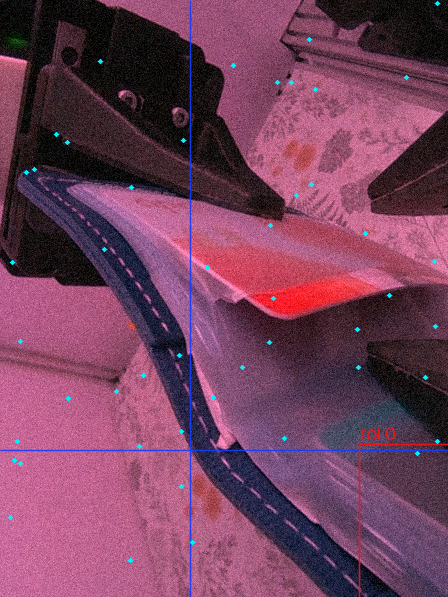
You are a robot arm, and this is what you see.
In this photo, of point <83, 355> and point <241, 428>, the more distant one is point <83, 355>.
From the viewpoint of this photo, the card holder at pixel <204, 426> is 7 centimeters away.
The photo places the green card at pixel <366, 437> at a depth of 7 centimeters.
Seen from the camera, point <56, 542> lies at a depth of 66 centimeters.
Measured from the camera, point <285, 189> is 69 centimeters away.
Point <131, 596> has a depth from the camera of 65 centimeters.
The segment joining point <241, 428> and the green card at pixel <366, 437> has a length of 2 centimeters.
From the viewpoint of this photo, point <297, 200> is 66 centimeters away.
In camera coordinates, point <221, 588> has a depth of 58 centimeters.
